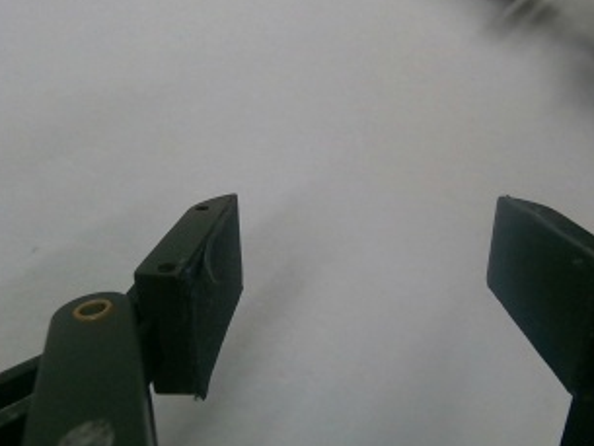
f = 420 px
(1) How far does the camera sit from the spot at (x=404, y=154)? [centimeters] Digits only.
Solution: 20.9
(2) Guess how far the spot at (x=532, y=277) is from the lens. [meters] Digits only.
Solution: 0.088
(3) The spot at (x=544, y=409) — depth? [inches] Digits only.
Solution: 6.5
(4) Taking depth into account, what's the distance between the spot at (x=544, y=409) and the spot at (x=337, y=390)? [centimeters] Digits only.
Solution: 9.0
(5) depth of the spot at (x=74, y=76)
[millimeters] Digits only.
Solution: 174
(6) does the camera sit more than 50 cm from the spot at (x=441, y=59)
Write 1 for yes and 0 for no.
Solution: 0
